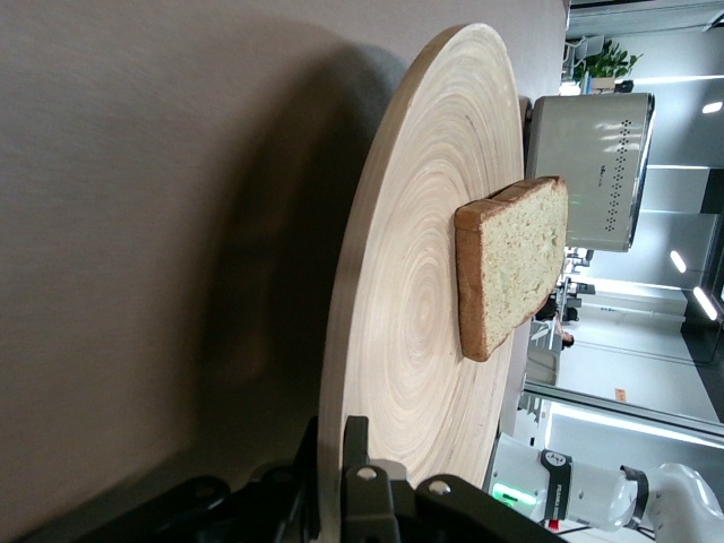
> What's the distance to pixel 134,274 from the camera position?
109 millimetres
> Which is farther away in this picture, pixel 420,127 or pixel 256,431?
pixel 420,127
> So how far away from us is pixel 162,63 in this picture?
109 millimetres
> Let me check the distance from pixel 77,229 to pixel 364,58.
154 millimetres
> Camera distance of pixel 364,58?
202 millimetres
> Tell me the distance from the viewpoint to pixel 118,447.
111 millimetres
